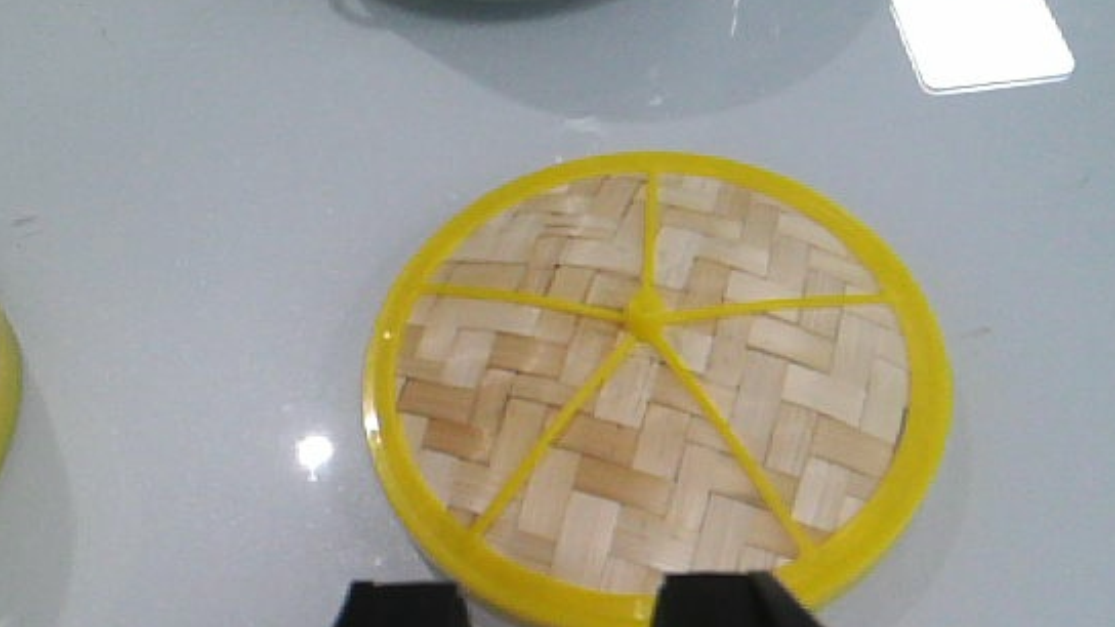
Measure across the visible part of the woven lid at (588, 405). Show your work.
True size ≈ 21.5 cm
Endpoints: (376, 452), (935, 331)
Size in pixels = √((935 − 376)² + (452 − 331)²) = 572 px
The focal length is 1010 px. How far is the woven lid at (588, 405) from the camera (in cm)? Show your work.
Distance = focal length × true size ÷ size in pixels = 1010 × 21.5 ÷ 572 = 38.0 cm
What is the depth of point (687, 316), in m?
0.373
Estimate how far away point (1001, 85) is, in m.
0.474
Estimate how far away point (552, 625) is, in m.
0.337
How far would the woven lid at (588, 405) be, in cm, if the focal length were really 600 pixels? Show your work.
Distance = focal length × true size ÷ size in pixels = 600 × 21.5 ÷ 572 = 22.6 cm
